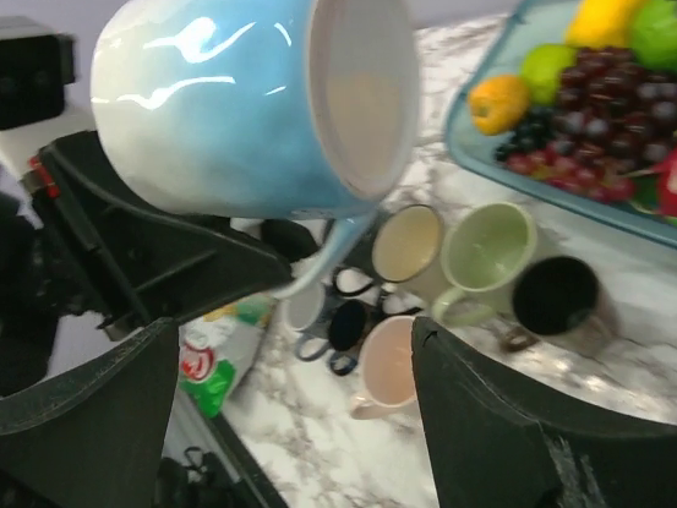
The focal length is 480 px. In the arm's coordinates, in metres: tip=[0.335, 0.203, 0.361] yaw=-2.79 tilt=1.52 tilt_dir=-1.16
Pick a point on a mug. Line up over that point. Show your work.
Mug: at (255, 92)
Spot straight below the gripper: (634, 486)
Error right in the image ~ 0.032 m, after correcting for the viewing angle (in raw pixels, the point is left of the landing spot)
Error up in the image ~ 0.043 m
Image right, in the arm's axes = (cos(yaw), sin(yaw)) = (cos(-2.79), sin(-2.79)) = (-0.939, -0.344)
Image up, in the arm's axes = (-sin(yaw), cos(yaw)) = (0.344, -0.939)
Move = error right * image right + error up * image up = 0.032 * (-0.939, -0.344) + 0.043 * (0.344, -0.939) = (-0.015, -0.051) m
Target = tip + move = (0.335, 0.203) + (-0.015, -0.051) = (0.320, 0.152) m
Length of the move = sqrt((-0.015)**2 + (-0.051)**2) = 0.053 m
Already lined up (within 0.02 m)? 0.053 >= 0.02, so no
